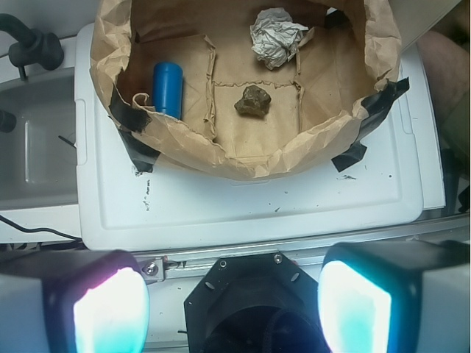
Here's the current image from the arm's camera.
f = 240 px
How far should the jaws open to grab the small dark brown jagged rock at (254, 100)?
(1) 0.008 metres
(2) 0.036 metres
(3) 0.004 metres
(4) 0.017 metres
2
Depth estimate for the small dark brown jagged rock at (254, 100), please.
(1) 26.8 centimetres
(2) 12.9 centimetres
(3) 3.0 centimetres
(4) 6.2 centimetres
1
